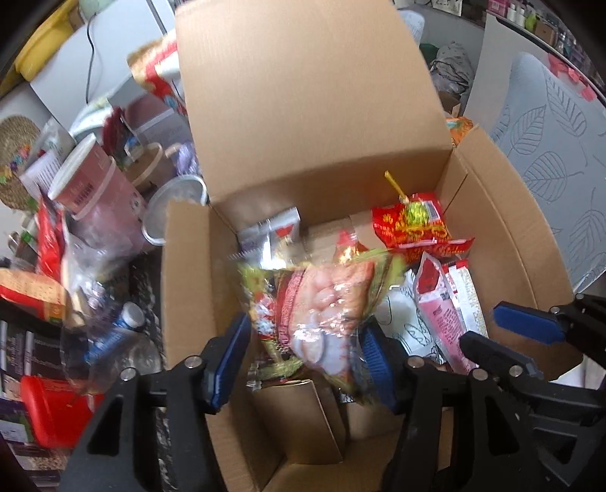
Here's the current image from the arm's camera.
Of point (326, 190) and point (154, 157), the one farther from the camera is point (154, 157).
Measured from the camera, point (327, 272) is 8.9 cm away.
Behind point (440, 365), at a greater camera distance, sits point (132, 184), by 6.9 cm.
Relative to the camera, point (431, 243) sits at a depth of 17.9 cm.
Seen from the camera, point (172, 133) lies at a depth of 28.7 cm.
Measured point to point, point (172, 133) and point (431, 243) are 37.7 cm apart.
